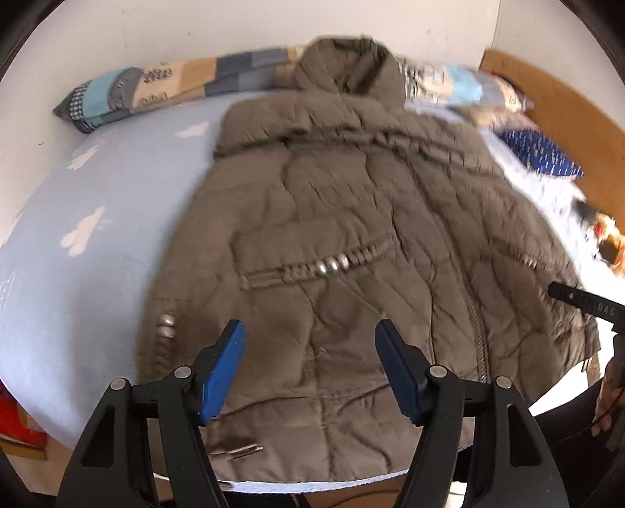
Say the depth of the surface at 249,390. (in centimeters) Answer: 13.5
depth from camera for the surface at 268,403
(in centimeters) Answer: 13.3
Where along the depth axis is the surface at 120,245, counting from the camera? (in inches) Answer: 8.9
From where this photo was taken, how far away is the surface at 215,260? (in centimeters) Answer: 18.2
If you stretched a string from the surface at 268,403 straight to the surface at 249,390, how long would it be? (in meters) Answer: 0.015
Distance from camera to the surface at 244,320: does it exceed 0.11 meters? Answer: Yes
